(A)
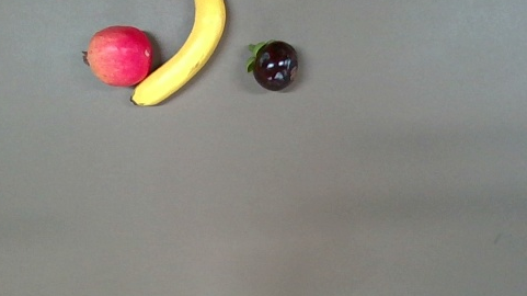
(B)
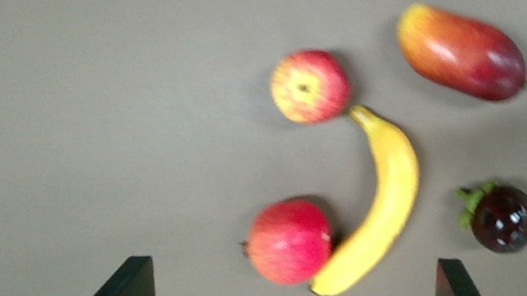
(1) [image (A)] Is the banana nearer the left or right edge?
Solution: left
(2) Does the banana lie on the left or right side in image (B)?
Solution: right
